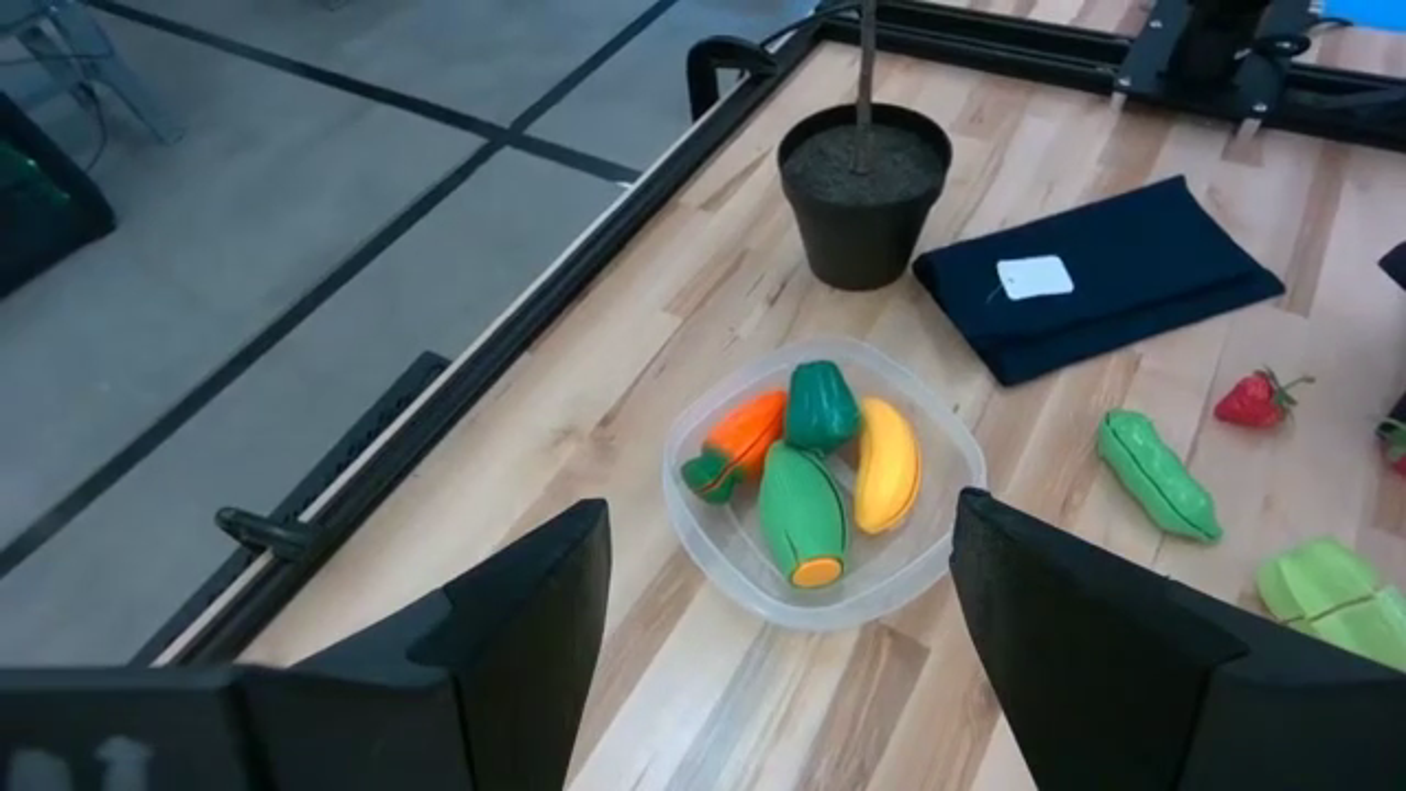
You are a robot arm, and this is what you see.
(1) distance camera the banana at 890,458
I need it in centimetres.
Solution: It's about 42.8 cm away.
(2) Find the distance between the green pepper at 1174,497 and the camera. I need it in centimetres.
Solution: Roughly 40.4 cm.
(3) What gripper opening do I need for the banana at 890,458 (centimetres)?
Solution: It measures about 3.5 cm.
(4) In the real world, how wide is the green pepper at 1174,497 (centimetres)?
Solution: About 3.3 cm across.
